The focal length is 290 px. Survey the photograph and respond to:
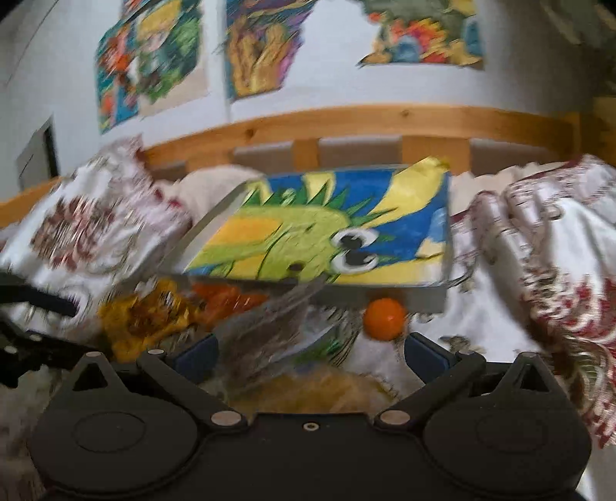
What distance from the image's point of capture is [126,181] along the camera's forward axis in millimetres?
504

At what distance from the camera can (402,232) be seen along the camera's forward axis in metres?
0.328

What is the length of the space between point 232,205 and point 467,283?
1.309 feet

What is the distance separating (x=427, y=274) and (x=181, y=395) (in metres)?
0.242

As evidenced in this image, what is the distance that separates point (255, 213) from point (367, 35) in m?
0.401

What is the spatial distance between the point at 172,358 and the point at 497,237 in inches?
10.27

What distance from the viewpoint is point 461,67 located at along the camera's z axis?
1.233 ft

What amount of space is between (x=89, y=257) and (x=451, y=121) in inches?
25.24

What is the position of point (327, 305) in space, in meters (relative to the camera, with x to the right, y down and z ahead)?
(0.014, 0.035, 0.260)

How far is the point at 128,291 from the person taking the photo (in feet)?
1.118

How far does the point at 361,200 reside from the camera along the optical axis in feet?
1.342

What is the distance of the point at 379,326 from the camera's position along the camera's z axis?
0.212 m

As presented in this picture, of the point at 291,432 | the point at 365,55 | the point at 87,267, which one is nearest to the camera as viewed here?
the point at 291,432

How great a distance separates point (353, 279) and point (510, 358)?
0.569 ft

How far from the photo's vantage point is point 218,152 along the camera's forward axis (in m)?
0.538

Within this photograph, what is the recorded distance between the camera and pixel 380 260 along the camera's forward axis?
29.8cm

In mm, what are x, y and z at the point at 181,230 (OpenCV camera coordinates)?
(-221, -60, 451)

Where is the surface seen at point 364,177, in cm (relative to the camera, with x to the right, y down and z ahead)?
(8.1, -13.6, 42.6)

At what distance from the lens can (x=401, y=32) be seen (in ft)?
1.247

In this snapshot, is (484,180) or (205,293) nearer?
(205,293)

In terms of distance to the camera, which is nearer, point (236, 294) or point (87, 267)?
point (236, 294)

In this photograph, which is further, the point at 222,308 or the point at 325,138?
the point at 325,138

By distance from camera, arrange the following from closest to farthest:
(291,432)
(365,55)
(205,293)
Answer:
1. (291,432)
2. (205,293)
3. (365,55)
